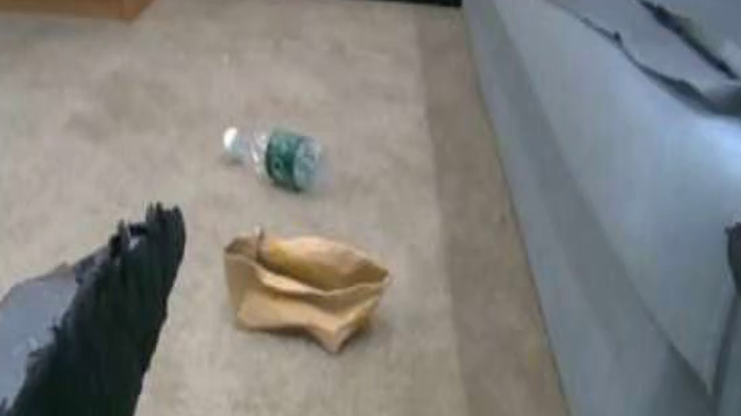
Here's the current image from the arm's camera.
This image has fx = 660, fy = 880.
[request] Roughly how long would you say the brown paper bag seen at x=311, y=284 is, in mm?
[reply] ~170 mm.
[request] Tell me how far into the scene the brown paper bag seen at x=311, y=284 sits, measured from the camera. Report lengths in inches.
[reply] ~29.9 in.
